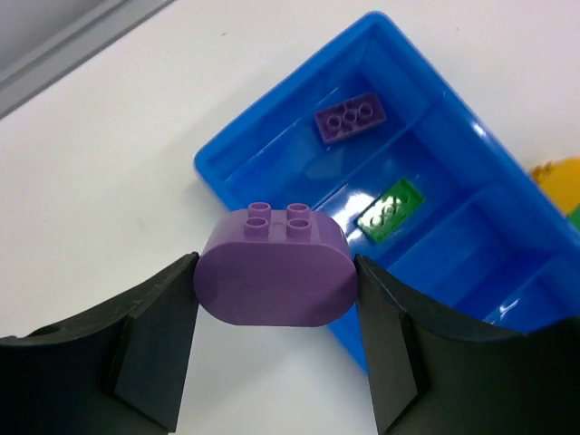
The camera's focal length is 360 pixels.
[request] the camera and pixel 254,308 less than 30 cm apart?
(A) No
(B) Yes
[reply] B
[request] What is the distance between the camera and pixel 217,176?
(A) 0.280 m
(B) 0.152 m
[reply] A
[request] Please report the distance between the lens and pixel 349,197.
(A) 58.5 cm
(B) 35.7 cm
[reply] B
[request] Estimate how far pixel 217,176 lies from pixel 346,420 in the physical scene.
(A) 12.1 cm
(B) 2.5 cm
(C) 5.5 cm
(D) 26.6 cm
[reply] D
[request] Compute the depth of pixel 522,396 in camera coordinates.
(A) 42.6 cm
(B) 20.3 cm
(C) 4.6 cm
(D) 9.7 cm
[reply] C
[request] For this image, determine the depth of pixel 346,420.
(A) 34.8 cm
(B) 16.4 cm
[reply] A
